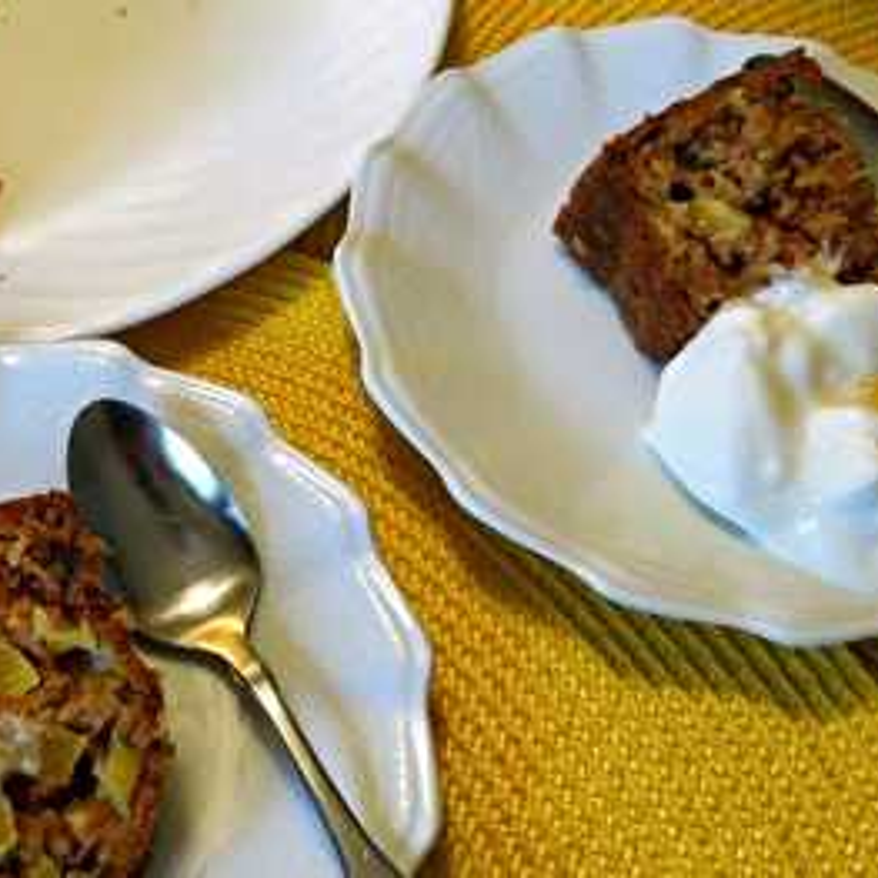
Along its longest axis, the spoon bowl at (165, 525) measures 2.1 inches.
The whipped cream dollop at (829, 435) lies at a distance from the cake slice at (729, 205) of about 2.7 inches.
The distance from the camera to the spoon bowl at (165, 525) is 19.9 inches.
